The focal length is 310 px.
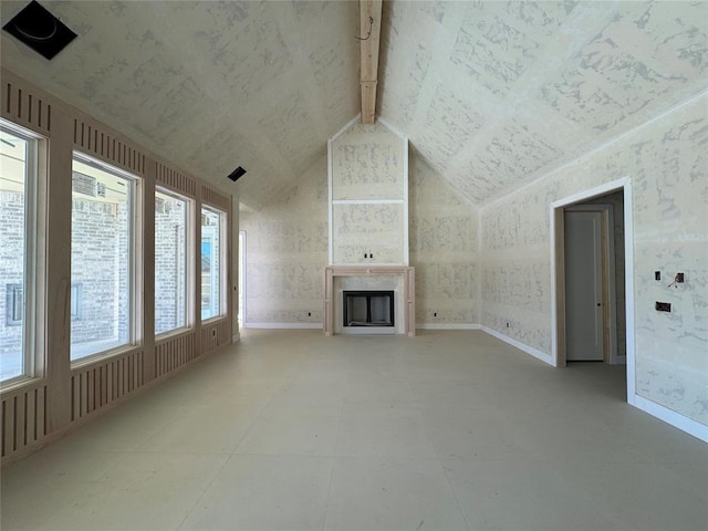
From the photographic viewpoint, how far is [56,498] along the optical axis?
1759mm

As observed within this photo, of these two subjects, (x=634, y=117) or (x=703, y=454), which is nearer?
(x=703, y=454)

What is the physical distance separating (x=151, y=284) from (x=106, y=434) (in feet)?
5.13

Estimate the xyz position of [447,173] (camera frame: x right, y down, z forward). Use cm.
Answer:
(199, -197, 657)

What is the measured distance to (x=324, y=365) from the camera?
4359mm

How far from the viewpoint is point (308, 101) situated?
485 cm

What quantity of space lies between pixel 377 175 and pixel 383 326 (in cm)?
328

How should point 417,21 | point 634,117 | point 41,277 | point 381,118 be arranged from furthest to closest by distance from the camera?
point 381,118 > point 417,21 > point 634,117 > point 41,277

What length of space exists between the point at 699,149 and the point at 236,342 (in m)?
6.36

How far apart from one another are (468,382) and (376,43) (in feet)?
14.7

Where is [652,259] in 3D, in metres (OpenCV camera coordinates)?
(2.67, -0.05, 2.76)

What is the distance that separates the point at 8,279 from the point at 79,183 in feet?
3.19

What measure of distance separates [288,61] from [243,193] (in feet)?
9.08

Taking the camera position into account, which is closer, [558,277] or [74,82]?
[74,82]

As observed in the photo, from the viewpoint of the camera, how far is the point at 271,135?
193 inches

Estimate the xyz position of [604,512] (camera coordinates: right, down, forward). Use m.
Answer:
(1.34, 1.32, 1.65)

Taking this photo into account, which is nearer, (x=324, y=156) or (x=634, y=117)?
(x=634, y=117)

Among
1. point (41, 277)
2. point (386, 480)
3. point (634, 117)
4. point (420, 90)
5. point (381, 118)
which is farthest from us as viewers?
point (381, 118)

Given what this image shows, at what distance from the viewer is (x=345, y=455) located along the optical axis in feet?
7.14

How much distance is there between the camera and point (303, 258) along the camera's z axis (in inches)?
285

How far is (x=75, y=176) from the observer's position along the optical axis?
267 cm

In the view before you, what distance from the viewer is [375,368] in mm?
4211

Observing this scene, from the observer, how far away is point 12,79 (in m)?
2.08
